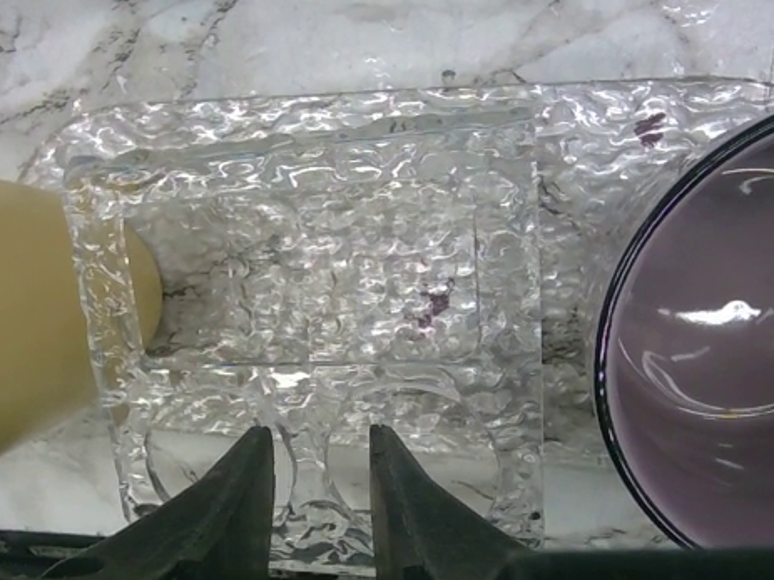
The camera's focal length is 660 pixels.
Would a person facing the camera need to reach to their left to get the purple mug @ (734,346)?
yes

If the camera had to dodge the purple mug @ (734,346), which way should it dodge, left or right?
left

